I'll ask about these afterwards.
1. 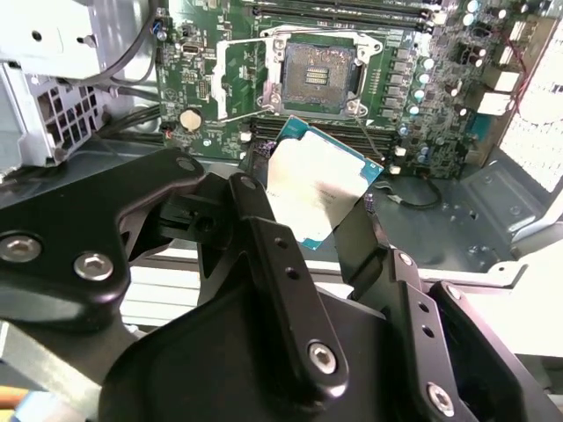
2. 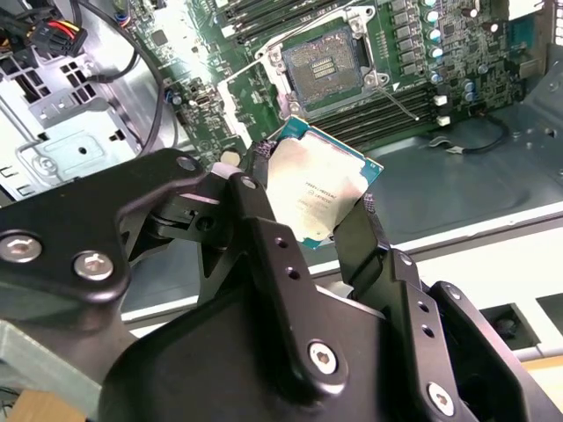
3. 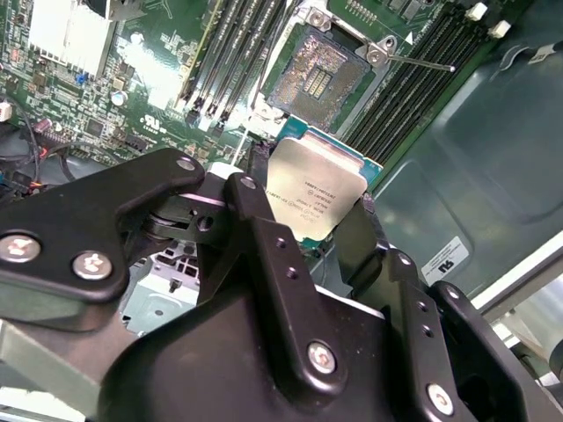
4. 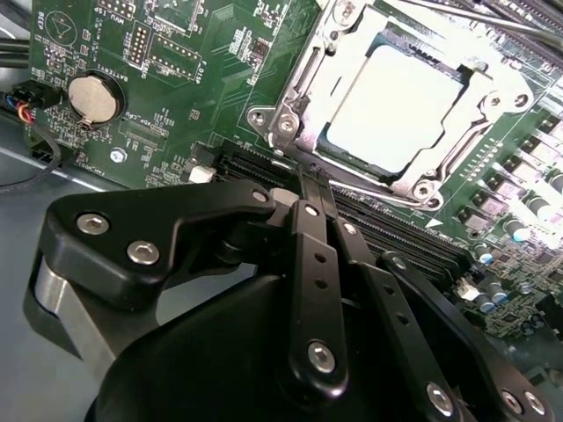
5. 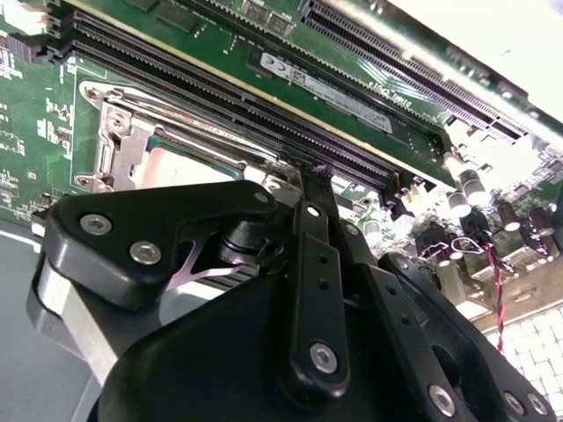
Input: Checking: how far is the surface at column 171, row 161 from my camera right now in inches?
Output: 5.8 inches
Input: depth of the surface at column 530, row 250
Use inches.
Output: 6.2 inches
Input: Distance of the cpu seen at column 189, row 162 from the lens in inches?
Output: 5.8 inches
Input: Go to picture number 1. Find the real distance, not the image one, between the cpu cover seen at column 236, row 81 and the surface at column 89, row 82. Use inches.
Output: 4.7 inches
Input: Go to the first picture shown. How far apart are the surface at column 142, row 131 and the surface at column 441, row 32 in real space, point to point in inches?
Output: 11.5 inches
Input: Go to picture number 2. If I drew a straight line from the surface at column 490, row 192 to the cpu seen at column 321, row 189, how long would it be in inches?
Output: 6.2 inches
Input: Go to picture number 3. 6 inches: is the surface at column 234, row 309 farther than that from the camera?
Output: nope
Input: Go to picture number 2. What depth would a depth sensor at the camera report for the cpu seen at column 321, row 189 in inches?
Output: 5.8 inches
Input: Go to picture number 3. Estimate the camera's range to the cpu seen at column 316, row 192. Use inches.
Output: 5.9 inches
